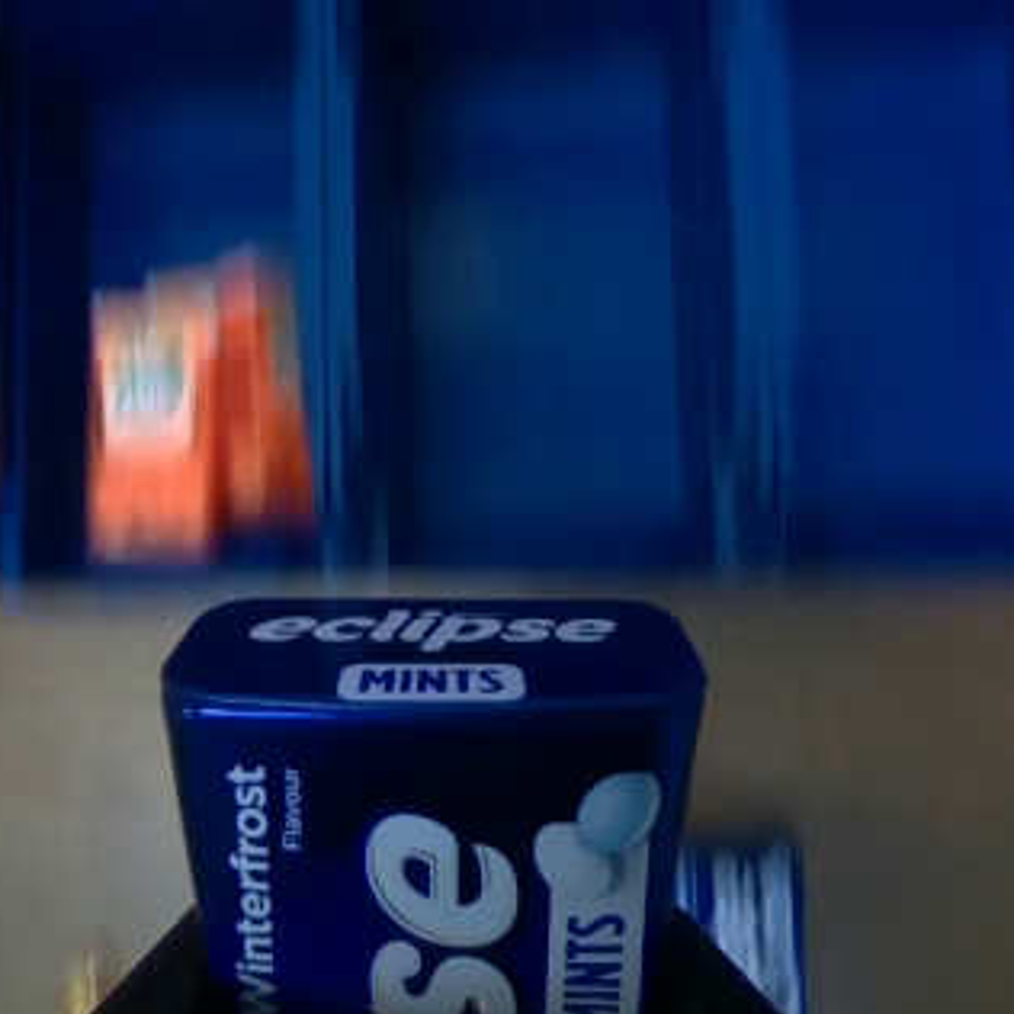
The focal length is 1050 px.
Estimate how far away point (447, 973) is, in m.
0.081
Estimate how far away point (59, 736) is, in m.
0.318
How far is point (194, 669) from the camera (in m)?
0.076
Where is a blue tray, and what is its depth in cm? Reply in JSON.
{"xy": [563, 165], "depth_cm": 27.6}
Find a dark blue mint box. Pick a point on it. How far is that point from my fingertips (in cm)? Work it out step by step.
Where the fingertips would meet: pixel (470, 900), depth ≈ 9.8 cm
Dark blue mint box: pixel (434, 749), depth ≈ 7.4 cm
Ahead = object depth - fingertip depth = 7.4 - 9.8 = -2.4 cm
Right of the fingertips ≈ -0.3 cm
Down from the fingertips ≈ -1.8 cm
Straight-line distance = √(ahead² + right² + down²) = √((-2.4)² + (-0.3)² + (-1.8)²) = 3.0 cm
